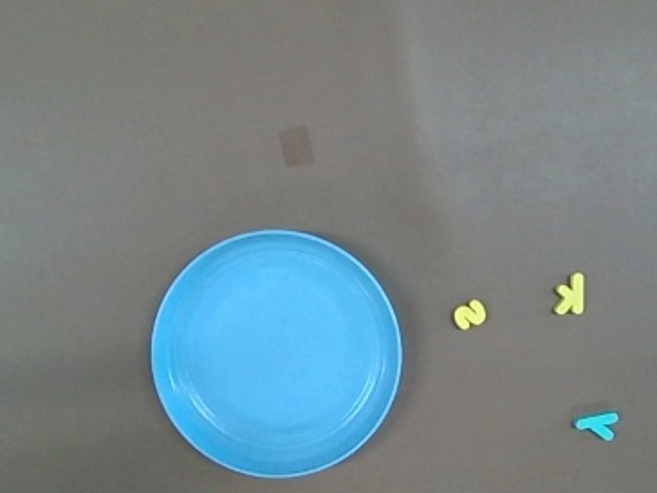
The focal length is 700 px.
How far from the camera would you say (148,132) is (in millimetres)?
572

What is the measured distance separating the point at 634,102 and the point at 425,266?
0.21 meters

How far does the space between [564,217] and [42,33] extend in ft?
1.47

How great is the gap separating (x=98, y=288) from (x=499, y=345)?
33.2cm

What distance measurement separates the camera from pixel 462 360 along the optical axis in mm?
571

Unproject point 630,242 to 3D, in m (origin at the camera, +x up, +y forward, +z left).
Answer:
(0.003, 0.565, -0.247)

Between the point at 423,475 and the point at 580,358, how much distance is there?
0.532 feet

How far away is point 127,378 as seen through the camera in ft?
1.90

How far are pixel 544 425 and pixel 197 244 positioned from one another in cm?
32.2

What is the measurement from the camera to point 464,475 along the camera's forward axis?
0.57 m

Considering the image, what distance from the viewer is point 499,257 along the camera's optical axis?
568 millimetres

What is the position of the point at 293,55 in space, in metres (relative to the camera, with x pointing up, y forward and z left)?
(0.153, 0.568, 0.028)

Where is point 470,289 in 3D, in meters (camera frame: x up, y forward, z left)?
(-0.036, 0.569, -0.116)

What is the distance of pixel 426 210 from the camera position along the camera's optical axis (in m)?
0.57

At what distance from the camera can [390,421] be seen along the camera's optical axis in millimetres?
573

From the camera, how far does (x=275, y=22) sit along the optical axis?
0.57 metres

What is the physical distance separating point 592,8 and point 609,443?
35.6 cm

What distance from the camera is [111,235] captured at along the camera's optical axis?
57.6cm
